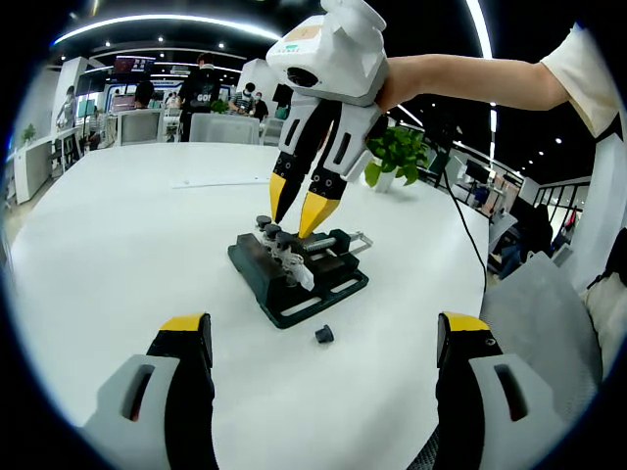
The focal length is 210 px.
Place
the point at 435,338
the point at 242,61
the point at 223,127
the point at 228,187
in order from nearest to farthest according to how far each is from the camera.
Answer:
the point at 435,338 < the point at 228,187 < the point at 223,127 < the point at 242,61

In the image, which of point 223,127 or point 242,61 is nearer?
point 223,127

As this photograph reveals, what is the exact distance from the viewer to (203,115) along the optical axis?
958mm

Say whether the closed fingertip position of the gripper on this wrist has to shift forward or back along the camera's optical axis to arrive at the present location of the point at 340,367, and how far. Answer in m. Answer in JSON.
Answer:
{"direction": "forward", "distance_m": 0.046}

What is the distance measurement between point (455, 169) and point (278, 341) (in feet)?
19.205

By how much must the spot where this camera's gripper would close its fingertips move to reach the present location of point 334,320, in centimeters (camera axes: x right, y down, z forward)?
(1.1, 4.7, 9.9)

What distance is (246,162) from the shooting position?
27.52 inches

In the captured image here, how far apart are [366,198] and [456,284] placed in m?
0.420

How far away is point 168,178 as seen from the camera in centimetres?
41.9

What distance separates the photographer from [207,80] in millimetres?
1678

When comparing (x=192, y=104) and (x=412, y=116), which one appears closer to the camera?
(x=192, y=104)

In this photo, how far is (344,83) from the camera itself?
0.374ft

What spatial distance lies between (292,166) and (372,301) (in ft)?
0.643

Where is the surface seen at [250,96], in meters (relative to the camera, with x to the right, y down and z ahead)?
(-1.438, -2.640, 3.412)

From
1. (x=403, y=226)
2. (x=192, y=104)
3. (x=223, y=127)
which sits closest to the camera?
(x=403, y=226)

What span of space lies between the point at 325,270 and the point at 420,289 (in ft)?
0.585

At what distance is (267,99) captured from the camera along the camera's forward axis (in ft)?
13.786

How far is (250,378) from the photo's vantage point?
13.0 cm

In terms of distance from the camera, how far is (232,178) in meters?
0.520

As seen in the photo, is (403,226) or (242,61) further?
(242,61)

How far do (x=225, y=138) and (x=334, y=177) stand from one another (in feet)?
4.049

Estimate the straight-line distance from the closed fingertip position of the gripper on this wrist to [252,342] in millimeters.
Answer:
97

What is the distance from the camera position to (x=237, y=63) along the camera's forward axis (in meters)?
4.126

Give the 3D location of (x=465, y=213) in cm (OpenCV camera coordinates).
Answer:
(90.5, -7.9, 106.4)

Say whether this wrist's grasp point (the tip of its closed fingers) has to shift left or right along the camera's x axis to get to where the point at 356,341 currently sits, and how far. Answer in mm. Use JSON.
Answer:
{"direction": "right", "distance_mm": 34}

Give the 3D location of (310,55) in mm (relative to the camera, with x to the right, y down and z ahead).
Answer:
(-7, -101, 90)

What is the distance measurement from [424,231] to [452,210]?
2.240 ft
